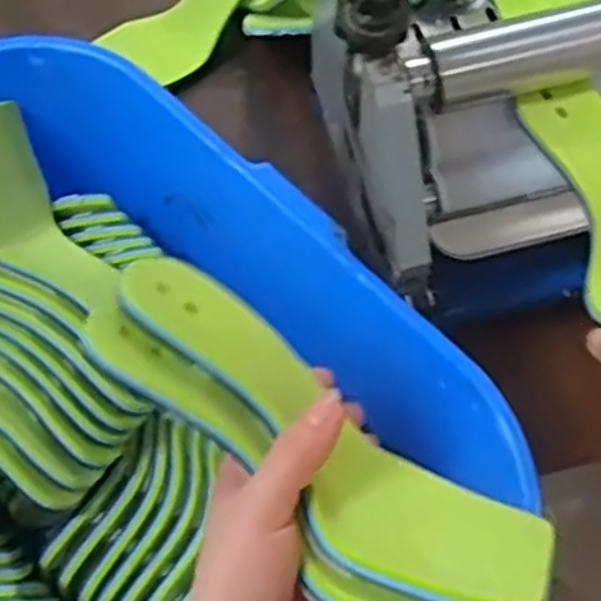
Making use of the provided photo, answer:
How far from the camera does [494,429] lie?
0.502 meters

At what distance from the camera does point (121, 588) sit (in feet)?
1.923

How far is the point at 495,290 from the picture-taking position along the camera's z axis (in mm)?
610

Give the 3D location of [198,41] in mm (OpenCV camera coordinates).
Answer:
(-94, -238, 760)

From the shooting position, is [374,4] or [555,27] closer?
[374,4]

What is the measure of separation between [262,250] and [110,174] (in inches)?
5.15

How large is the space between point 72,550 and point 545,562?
0.364m

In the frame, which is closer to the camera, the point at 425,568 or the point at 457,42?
the point at 425,568

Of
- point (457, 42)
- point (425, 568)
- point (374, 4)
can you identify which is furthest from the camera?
point (457, 42)

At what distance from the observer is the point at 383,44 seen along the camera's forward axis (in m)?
0.463

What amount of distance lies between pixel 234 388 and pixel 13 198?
272mm

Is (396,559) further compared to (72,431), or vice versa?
(72,431)

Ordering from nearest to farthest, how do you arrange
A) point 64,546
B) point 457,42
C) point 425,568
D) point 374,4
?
point 425,568 < point 374,4 < point 457,42 < point 64,546

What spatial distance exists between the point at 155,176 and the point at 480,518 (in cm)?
34.5

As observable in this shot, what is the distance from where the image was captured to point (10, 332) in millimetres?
559

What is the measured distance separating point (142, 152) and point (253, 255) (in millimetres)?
109

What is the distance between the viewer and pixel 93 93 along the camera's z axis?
0.578 meters

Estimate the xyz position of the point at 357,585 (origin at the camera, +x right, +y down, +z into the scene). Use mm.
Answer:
(24, 117, 351)

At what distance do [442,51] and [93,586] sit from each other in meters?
0.426

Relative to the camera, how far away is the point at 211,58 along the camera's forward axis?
763 millimetres

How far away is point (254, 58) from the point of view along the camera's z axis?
764 mm

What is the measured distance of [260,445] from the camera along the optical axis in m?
0.379

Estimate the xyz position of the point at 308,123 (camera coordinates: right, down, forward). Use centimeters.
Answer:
(0.7, -16.4, 76.9)
